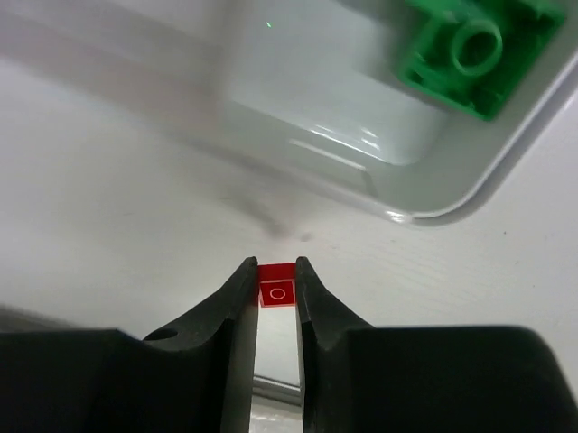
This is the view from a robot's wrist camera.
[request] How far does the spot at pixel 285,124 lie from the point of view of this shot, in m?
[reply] 0.136 meters
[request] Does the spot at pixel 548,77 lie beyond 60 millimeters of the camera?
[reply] Yep
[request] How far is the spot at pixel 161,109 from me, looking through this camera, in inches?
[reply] 5.4 inches
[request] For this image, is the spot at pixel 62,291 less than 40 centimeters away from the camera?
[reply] Yep
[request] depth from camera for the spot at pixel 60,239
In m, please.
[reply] 0.175 meters
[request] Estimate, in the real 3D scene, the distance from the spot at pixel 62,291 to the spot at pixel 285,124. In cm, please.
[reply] 15.8 centimeters
